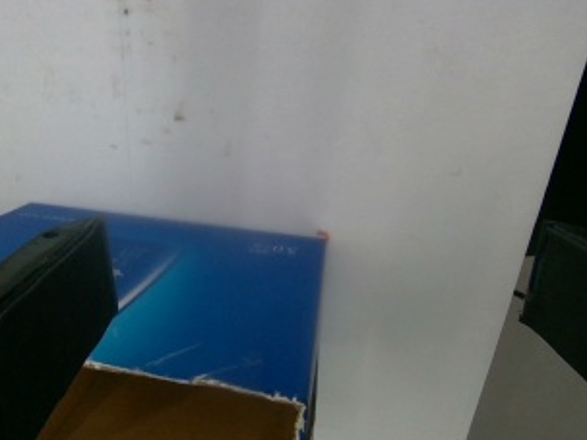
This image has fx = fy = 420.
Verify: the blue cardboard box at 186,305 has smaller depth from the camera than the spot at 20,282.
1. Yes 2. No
2

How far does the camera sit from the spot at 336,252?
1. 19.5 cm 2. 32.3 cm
2

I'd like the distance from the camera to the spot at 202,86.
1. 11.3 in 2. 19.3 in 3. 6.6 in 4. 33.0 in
1

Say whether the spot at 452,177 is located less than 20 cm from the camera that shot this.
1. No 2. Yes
1

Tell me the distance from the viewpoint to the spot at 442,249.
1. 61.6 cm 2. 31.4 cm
2

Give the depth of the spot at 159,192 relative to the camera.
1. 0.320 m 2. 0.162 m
1

